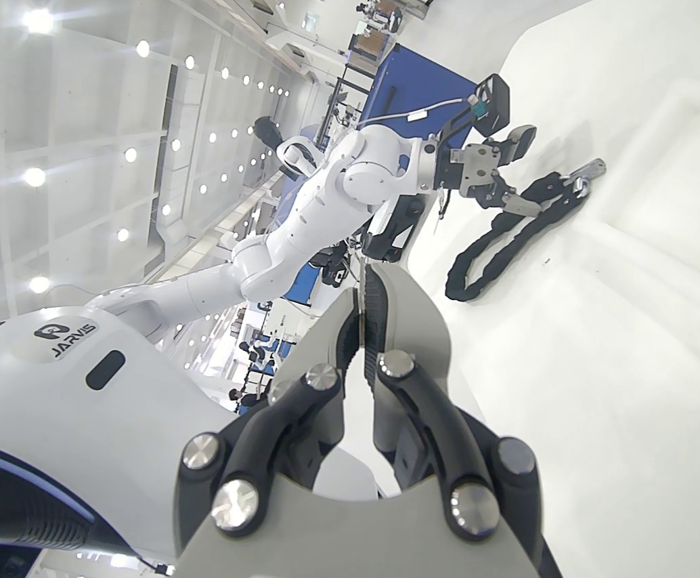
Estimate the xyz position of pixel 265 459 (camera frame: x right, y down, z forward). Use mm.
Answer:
(-17, 36, 67)

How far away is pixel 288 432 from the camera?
75 mm

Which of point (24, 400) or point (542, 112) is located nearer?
point (24, 400)

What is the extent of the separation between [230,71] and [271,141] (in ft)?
13.194

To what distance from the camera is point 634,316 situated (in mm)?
290

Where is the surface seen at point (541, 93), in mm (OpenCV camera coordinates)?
(329, -334, 541)

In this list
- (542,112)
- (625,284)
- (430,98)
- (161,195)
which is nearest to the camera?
(625,284)

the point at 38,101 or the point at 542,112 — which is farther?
the point at 38,101

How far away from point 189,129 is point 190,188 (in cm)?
101.1

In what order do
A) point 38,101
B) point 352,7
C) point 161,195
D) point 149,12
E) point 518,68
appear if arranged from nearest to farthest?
point 518,68 < point 38,101 < point 149,12 < point 161,195 < point 352,7

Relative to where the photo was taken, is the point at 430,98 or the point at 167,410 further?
the point at 430,98

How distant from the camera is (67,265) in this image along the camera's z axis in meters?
3.758

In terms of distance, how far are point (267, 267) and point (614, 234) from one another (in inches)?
19.52

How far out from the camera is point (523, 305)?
1.402 ft

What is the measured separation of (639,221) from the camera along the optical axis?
315 millimetres

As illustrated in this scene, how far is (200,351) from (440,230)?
205.74 inches

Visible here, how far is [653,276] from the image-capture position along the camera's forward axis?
286 millimetres

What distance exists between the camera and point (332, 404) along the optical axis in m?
0.083

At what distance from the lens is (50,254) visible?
11.379ft

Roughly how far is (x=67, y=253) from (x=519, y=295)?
16.037 feet

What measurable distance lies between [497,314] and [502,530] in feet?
1.488

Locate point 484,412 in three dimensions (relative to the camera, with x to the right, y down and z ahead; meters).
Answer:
(0.177, 0.160, 0.424)

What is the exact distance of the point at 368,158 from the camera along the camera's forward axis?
0.459 metres
